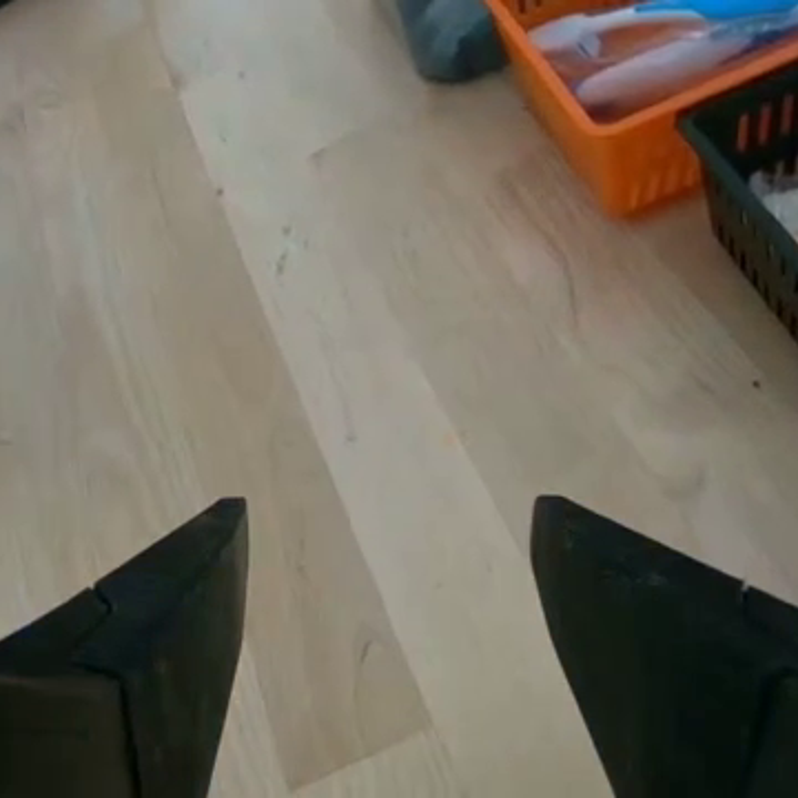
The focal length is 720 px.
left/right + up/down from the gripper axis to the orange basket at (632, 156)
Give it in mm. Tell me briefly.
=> You'd move 90 mm right and 49 mm up.
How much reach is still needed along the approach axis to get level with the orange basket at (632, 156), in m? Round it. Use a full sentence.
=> The fingertips would draw level with the orange basket at (632, 156) after a forward move of 0.15 m.
